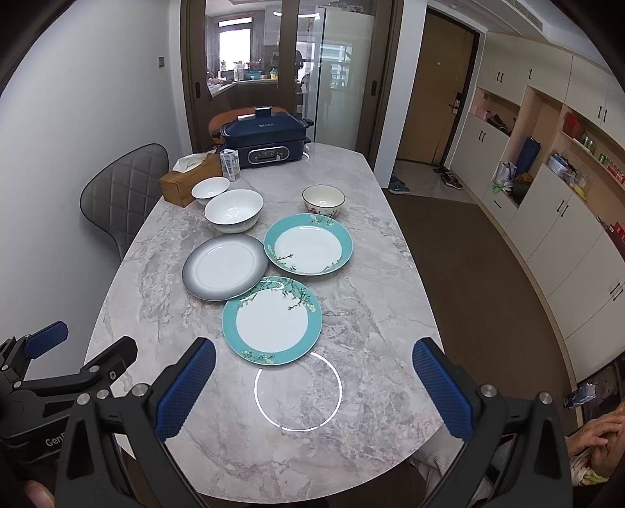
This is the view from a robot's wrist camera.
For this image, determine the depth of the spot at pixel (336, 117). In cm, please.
179.2 centimetres
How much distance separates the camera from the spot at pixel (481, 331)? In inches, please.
50.0 inches
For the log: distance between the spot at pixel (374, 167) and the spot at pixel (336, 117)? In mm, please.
575 millimetres
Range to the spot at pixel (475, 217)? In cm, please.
214.7 centimetres
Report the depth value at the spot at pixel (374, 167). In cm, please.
200.9 centimetres
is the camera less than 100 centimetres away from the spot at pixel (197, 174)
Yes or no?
yes
